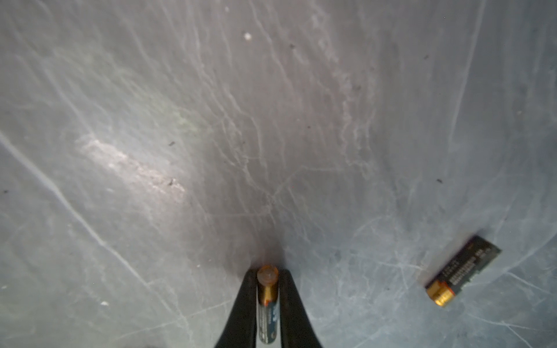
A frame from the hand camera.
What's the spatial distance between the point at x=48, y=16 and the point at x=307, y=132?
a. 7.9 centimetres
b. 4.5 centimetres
a.

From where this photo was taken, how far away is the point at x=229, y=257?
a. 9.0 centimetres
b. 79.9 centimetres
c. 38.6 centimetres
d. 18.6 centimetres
a.

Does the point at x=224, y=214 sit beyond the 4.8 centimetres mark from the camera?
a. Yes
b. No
a.

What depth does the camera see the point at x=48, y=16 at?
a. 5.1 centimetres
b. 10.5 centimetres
a.

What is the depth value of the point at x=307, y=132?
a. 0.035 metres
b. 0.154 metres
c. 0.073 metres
c.

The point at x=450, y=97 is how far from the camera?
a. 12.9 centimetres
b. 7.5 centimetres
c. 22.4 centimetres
b.

